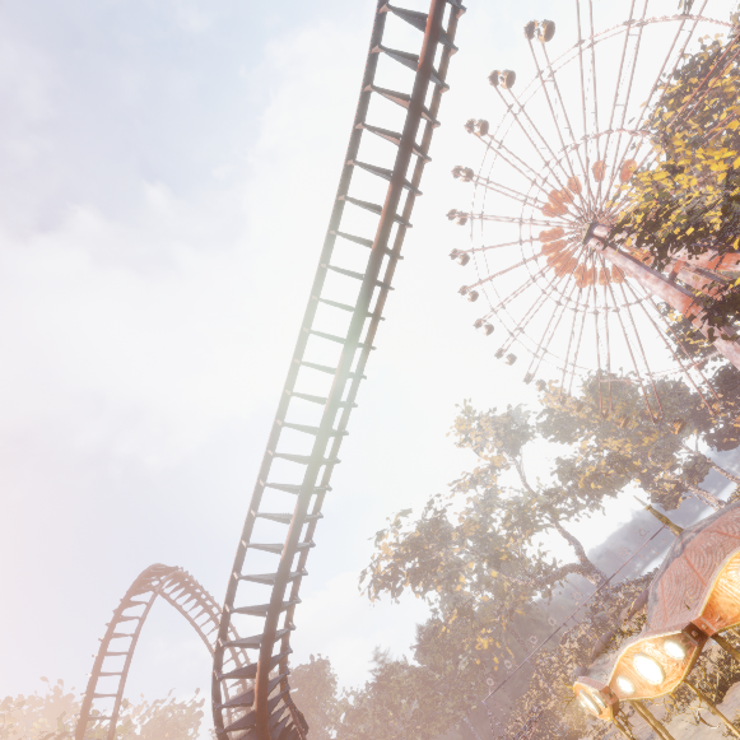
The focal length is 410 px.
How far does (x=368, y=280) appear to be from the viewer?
10863 millimetres

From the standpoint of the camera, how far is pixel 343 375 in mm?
11179

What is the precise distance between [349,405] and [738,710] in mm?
20366

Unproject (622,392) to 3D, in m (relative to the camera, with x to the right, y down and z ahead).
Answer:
(45.26, 4.13, 73.80)

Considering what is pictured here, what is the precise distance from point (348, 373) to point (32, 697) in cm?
7988

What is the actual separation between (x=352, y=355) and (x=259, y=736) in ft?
38.0

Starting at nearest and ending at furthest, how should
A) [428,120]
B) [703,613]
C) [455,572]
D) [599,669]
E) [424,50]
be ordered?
[703,613] < [599,669] < [424,50] < [428,120] < [455,572]

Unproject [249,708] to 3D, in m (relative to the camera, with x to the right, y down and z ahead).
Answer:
(-8.77, 24.46, 28.77)

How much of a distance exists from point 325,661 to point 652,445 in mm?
66155

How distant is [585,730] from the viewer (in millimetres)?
33248

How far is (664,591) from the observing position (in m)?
7.75

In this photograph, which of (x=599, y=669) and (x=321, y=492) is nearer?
(x=599, y=669)

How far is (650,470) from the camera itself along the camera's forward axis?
69.1 metres

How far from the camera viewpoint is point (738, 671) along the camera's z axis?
59.1 ft

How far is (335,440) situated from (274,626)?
5484 mm

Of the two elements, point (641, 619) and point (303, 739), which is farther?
point (303, 739)

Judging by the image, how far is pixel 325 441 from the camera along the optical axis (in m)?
11.4

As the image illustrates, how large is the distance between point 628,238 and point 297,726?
30723 mm

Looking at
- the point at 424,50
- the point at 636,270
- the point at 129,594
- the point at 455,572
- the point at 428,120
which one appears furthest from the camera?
the point at 455,572

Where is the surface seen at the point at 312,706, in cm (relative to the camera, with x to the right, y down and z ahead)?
(-956, 5562, 6604)

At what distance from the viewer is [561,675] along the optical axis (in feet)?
141

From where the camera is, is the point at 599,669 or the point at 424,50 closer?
the point at 599,669

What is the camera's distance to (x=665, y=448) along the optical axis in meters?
69.8
